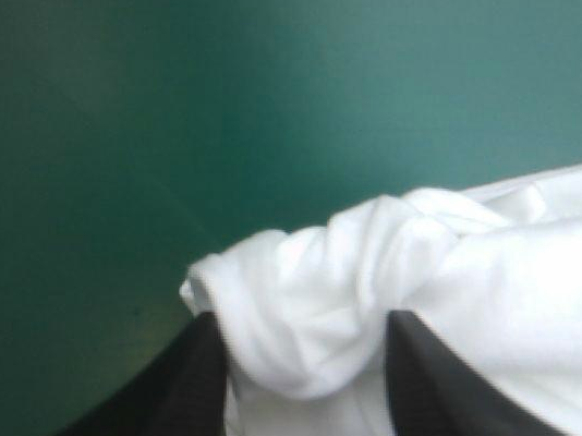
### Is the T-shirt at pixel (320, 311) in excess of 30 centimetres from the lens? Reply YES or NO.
NO

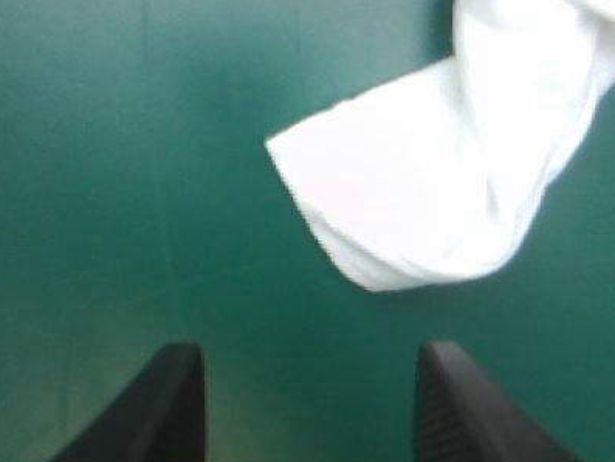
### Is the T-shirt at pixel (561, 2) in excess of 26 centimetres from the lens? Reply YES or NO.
NO

